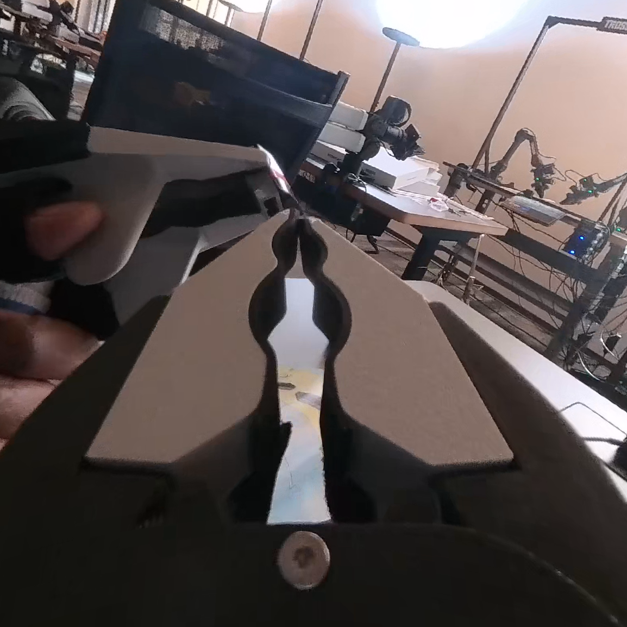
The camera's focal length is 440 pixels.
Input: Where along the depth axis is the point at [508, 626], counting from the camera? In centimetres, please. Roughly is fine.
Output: 5 centimetres
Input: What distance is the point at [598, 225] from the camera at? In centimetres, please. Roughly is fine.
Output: 230 centimetres
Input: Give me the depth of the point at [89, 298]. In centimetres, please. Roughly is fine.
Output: 18 centimetres
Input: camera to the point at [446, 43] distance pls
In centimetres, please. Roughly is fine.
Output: 401 centimetres
